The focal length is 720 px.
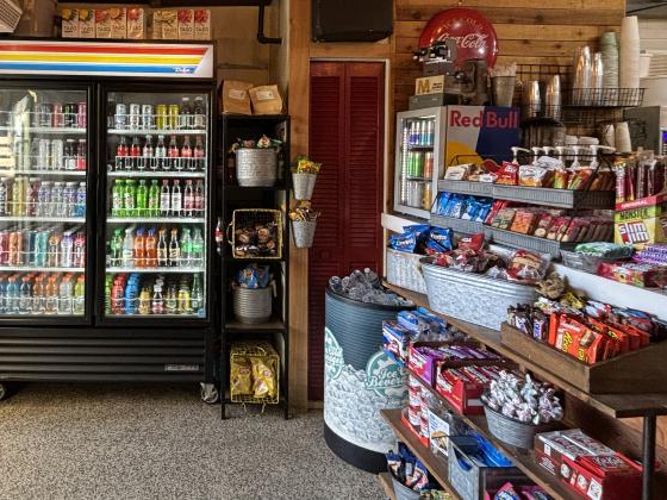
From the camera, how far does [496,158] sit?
4135mm

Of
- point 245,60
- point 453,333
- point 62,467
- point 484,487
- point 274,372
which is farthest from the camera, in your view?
point 245,60

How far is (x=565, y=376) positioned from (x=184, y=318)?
11.3 ft

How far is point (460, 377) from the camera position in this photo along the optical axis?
2549 mm

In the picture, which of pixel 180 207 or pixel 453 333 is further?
pixel 180 207

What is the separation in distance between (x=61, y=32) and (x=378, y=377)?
10.5 feet

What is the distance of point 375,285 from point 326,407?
0.77 m

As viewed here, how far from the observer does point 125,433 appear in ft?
14.4

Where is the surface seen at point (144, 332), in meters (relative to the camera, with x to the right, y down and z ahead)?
(-1.24, 0.54, 4.81)

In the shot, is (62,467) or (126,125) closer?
(62,467)

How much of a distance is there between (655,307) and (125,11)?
13.8 feet

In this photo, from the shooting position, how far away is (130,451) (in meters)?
4.12

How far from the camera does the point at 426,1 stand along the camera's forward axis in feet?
15.7

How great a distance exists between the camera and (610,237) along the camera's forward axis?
90.5 inches

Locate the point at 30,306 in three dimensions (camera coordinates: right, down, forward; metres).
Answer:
(-2.04, 0.38, 4.95)

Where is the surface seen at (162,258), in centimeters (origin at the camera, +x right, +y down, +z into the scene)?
(-117, 6, 500)

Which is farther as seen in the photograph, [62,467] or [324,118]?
[324,118]

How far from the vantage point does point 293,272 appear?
4.79 m

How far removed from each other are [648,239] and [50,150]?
161 inches

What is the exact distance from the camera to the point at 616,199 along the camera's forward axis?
7.26 ft

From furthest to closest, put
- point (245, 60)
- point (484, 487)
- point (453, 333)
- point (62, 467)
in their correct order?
point (245, 60) > point (62, 467) > point (453, 333) > point (484, 487)

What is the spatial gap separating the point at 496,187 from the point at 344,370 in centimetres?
162

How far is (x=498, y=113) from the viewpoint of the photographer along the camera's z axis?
4.12 m
